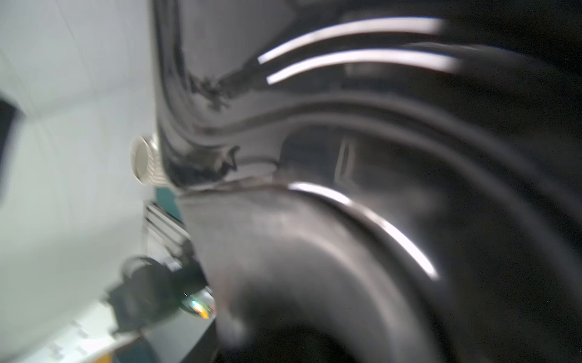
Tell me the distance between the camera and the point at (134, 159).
About 0.438 m

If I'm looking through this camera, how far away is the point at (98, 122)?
About 0.469 m

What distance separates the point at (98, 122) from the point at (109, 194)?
About 0.170 m

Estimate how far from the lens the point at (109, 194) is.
About 0.523 m

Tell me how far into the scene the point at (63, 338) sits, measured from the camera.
About 0.269 m

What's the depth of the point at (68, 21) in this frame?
About 0.396 m

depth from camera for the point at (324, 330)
About 0.130 m

